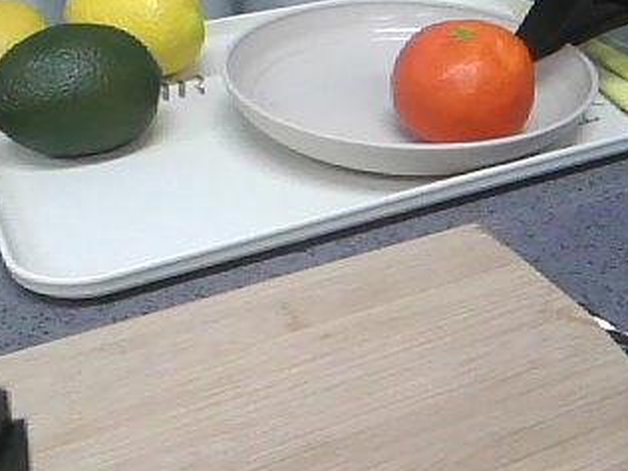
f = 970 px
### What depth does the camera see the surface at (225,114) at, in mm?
around 541 millimeters

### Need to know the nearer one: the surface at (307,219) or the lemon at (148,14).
the surface at (307,219)

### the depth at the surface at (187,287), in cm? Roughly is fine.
around 40 centimeters

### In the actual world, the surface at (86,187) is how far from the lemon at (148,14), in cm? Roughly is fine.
around 12 centimeters

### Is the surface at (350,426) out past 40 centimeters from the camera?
no

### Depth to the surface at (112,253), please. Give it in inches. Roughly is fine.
around 17 inches

